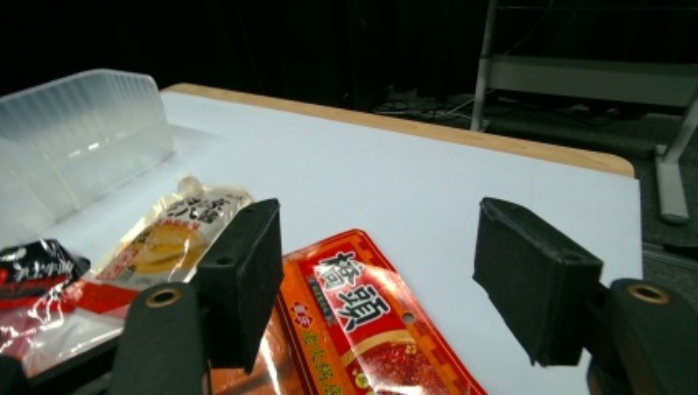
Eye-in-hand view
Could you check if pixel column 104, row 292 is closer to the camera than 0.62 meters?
Yes.
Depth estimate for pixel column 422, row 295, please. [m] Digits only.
0.253
